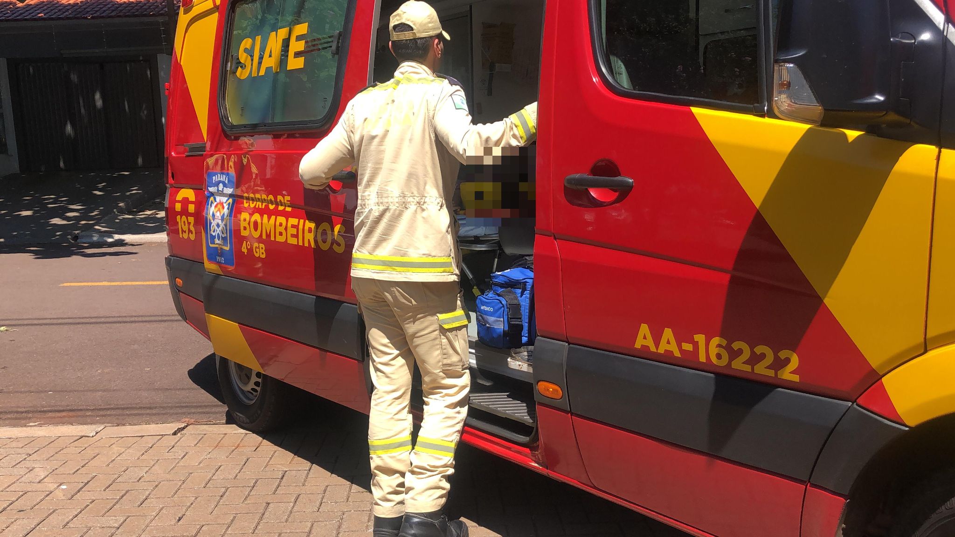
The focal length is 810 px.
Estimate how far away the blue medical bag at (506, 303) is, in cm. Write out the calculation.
Edge pixels: (506, 269), (505, 349)
Actual size ≈ 32.4 cm
Apparent size = √((506 - 505)² + (349 - 269)²) = 80 px
Depth = focal length × actual size / apparent size = 810 × 32.4 / 80 = 328.1 cm
